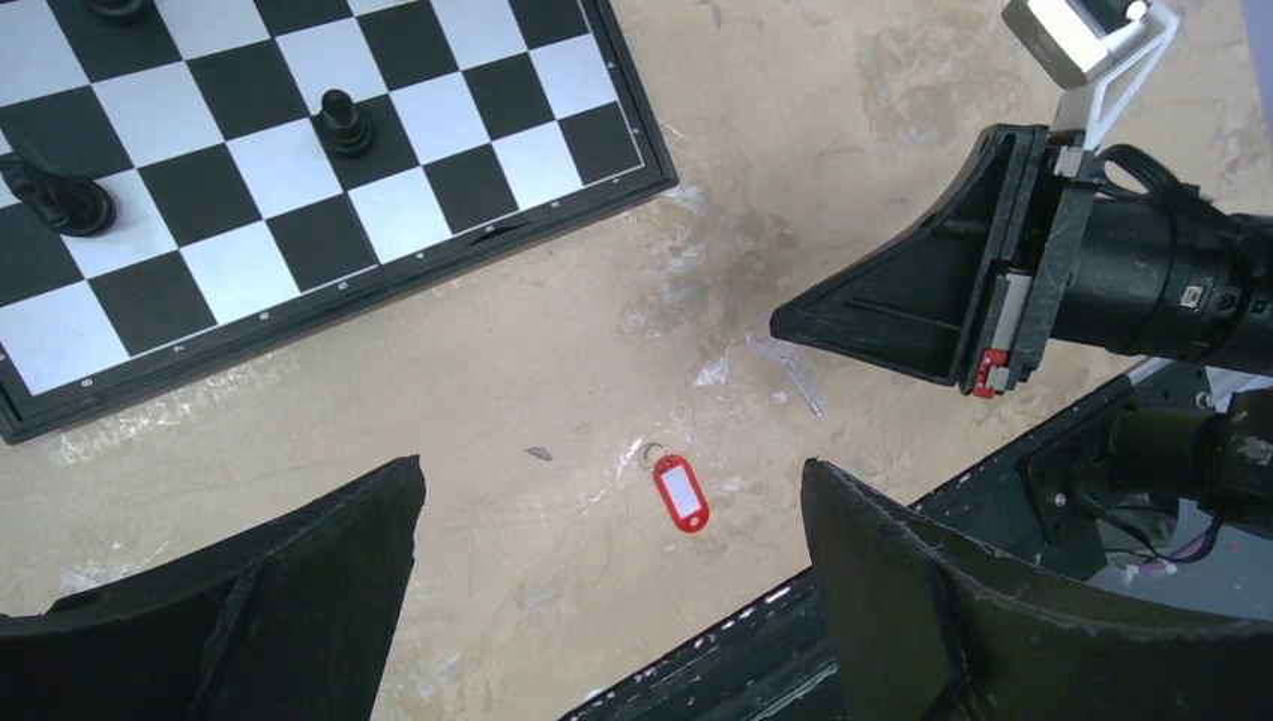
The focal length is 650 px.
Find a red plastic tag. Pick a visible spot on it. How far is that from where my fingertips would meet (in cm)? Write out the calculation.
Where the fingertips would meet: at (611, 472), depth ≈ 14.8 cm
Red plastic tag: at (674, 473), depth ≈ 37.2 cm
Forward = object depth - fingertip depth = 37.2 - 14.8 = 22.4 cm
Right of the fingertips ≈ 2.4 cm
Down from the fingertips ≈ 3.8 cm
Straight-line distance = √(forward² + right² + down²) = √(22.4² + 2.4² + 3.8²) = 22.8 cm
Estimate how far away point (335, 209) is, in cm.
29.2
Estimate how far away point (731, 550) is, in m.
0.389
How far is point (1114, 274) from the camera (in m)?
0.226
